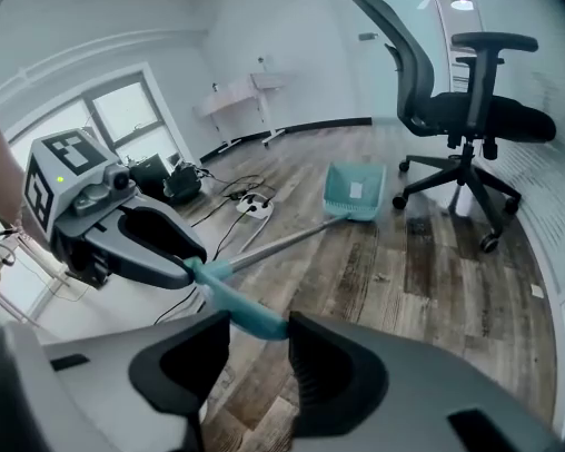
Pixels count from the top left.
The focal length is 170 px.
Between the pan @ (x=355, y=193) and the white desk @ (x=240, y=90), the lens is nearest to the pan.
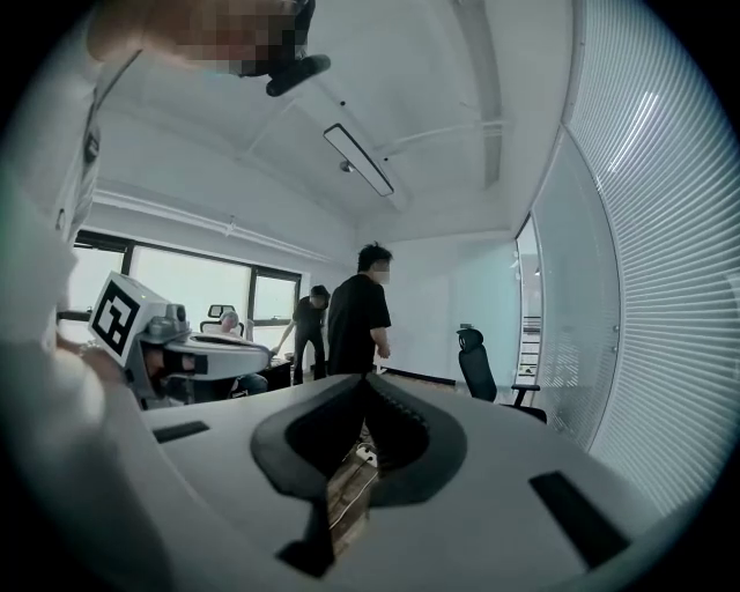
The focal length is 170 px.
Between the spot at pixel (x=219, y=288) and the office chair @ (x=478, y=360), the lens is nearest to the office chair @ (x=478, y=360).
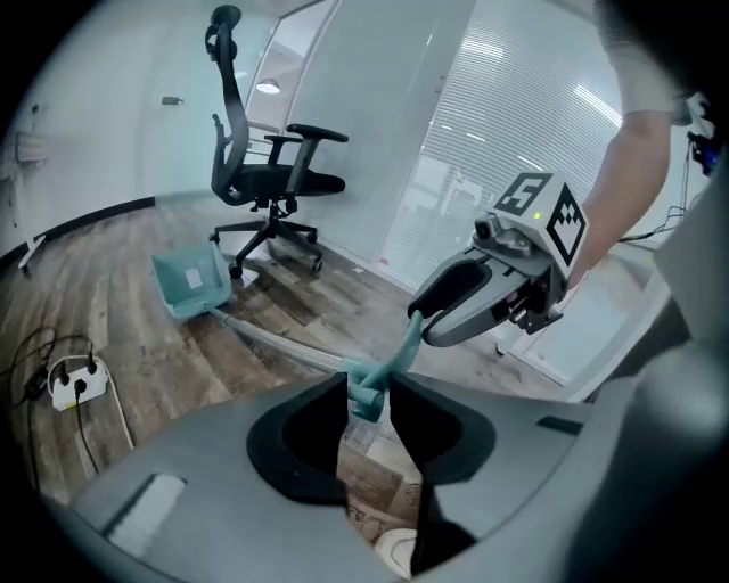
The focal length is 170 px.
Between the spot at pixel (x=337, y=188) and the teal handle @ (x=382, y=370), the lens is nearest to the teal handle @ (x=382, y=370).
